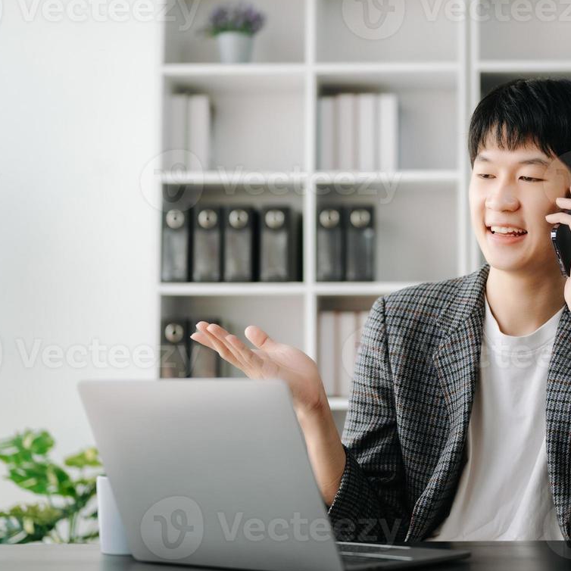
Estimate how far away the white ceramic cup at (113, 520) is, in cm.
121.0
